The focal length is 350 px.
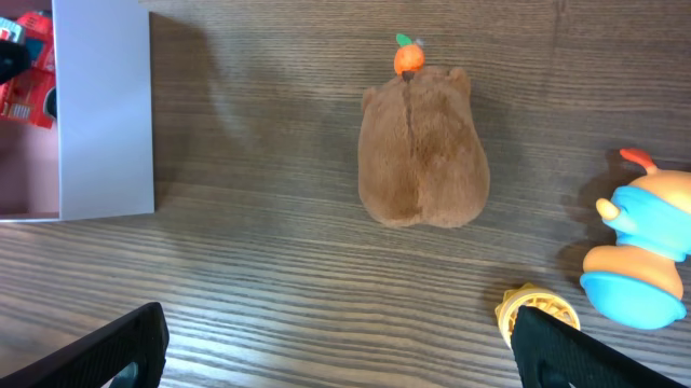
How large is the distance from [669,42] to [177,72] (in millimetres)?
393

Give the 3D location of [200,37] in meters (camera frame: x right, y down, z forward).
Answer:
(-0.130, -0.142, 0.318)

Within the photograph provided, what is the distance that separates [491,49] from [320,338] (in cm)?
27.5

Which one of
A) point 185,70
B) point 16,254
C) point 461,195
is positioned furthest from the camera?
point 16,254

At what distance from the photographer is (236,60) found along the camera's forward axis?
311 mm

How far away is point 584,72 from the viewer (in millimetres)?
259

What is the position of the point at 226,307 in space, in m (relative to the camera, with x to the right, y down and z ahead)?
(-0.105, 0.104, 0.315)

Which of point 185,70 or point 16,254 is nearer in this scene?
point 185,70

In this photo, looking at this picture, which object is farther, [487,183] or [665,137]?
[665,137]

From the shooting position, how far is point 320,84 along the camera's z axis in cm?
29.7

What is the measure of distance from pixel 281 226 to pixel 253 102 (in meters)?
0.112

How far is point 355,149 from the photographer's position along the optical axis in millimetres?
292

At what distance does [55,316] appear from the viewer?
1.149ft

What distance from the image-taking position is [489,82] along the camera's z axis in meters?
0.272

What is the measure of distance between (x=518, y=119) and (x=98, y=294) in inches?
16.24

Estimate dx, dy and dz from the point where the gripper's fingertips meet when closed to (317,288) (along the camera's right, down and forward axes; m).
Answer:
(-0.021, 0.047, 0.204)

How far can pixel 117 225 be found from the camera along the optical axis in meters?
0.336

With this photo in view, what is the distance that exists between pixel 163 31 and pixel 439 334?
1.194ft

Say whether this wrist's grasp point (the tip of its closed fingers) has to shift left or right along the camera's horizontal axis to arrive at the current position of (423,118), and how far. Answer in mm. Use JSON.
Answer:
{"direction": "right", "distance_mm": 47}

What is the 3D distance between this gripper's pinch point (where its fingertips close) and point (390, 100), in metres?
0.154

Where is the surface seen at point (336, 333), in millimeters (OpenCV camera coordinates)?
(-5, 119, 296)

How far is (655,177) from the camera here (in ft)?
0.737

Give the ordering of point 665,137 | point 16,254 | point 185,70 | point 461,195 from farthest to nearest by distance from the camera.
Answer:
point 16,254, point 185,70, point 665,137, point 461,195

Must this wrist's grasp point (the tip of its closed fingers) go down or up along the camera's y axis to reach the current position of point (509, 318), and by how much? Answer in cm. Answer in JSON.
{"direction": "down", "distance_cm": 5.6}

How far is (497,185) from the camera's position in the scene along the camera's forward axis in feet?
0.890

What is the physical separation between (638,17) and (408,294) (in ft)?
0.876

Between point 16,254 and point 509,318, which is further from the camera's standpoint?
point 16,254
